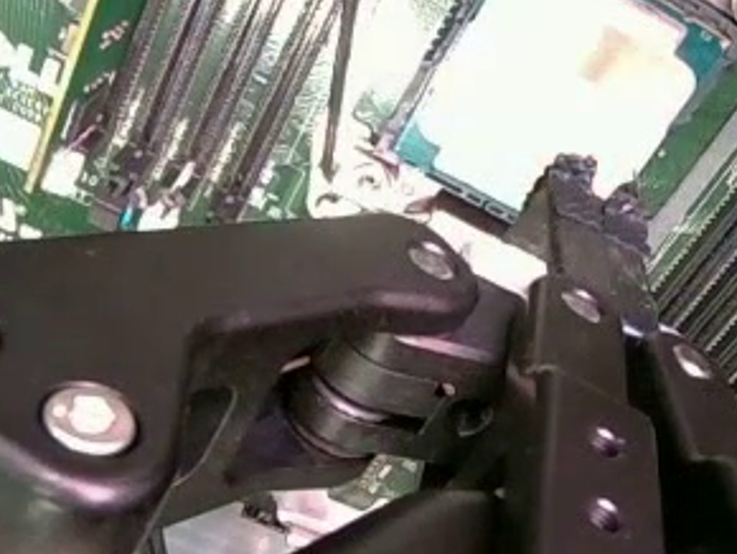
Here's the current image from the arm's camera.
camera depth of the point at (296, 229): 0.108 meters
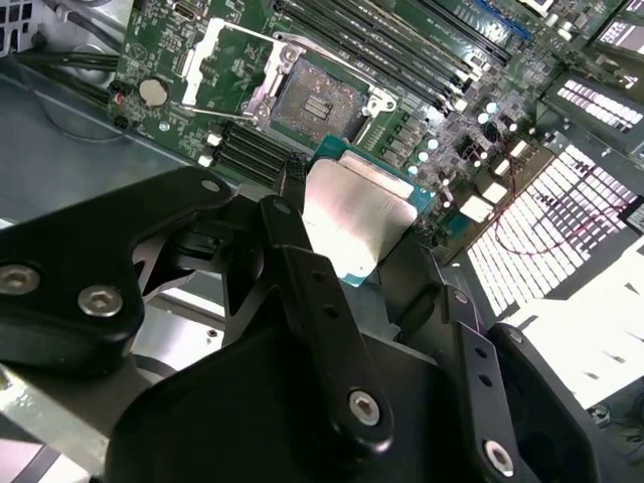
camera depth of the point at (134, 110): 0.310 meters
